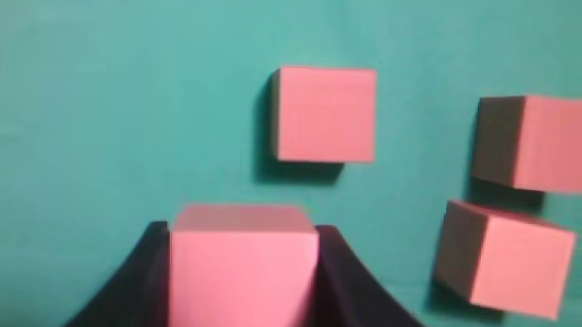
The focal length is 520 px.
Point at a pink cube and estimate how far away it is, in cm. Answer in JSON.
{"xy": [243, 260], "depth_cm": 10.4}
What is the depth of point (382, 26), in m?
0.194
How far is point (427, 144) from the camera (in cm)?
19.8
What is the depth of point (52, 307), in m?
0.196
